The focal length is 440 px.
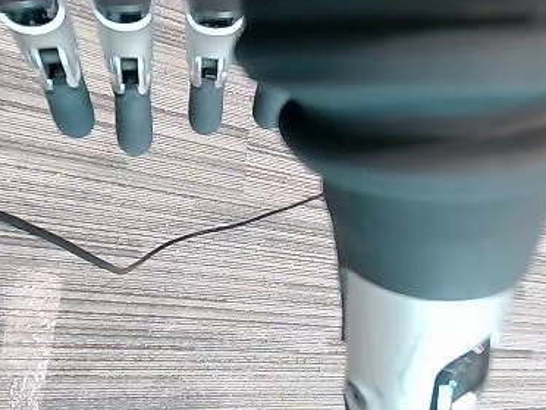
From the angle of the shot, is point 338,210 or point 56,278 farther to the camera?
point 56,278

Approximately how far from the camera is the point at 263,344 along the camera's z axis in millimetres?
679

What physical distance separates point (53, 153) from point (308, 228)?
0.41 meters

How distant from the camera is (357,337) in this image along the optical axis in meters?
0.09

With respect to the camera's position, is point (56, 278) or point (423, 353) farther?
point (56, 278)

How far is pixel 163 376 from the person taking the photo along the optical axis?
0.59 meters

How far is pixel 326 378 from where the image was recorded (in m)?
0.74

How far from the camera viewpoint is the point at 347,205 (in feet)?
0.24

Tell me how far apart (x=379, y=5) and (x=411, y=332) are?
0.05 metres

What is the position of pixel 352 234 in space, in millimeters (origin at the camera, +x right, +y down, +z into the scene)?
(13, 5, 74)

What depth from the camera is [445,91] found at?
0.06m

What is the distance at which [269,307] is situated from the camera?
691mm

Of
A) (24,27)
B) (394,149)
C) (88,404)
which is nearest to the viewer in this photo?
(394,149)

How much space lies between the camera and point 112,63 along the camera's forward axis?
15.0 cm

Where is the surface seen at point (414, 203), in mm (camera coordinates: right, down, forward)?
(19, 0, 64)

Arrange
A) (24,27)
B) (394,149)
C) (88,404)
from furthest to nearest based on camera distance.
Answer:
(88,404), (24,27), (394,149)

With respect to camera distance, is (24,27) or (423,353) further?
(24,27)

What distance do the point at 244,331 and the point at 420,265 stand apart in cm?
62.6

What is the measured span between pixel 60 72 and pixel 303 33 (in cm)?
10.5

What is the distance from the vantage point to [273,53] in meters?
0.07

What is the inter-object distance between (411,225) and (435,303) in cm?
1.5

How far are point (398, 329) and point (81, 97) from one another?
12.9 centimetres

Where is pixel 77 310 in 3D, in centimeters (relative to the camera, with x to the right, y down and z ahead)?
(-25.7, 13.8, 55.0)
